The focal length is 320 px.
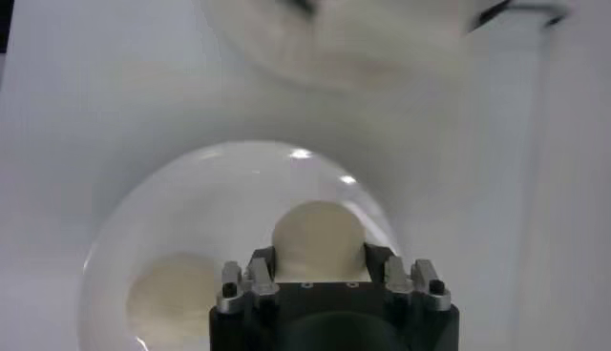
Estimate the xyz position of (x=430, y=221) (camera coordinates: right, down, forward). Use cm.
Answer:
(14.9, 4.9, 38.3)

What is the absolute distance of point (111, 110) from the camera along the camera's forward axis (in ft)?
0.973

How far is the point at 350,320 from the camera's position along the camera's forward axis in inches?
5.23

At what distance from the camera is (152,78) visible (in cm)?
30.5

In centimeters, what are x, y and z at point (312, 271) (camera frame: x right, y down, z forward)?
(0.3, 5.9, 20.6)

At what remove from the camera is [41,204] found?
0.929 ft

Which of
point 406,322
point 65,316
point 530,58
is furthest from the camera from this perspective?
point 530,58

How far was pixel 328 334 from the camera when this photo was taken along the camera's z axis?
0.128 meters

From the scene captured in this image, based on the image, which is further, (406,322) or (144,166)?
(144,166)

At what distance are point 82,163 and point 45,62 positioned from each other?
0.315 ft

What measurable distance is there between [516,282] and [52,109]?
566 mm

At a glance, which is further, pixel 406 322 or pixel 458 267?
pixel 458 267

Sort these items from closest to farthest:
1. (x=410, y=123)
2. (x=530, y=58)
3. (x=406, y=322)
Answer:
1. (x=406, y=322)
2. (x=410, y=123)
3. (x=530, y=58)

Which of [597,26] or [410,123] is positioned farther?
[597,26]

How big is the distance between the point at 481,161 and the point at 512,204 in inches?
2.94

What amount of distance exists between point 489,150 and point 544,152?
9.1 centimetres

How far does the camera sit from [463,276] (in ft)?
1.300

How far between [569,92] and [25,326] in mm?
689

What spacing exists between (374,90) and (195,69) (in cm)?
19.7

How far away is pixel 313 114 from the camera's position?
1.136ft

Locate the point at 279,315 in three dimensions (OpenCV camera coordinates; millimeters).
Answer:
(-13, 60, 142)

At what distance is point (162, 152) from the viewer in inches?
12.12

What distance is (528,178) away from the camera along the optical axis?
0.420 m
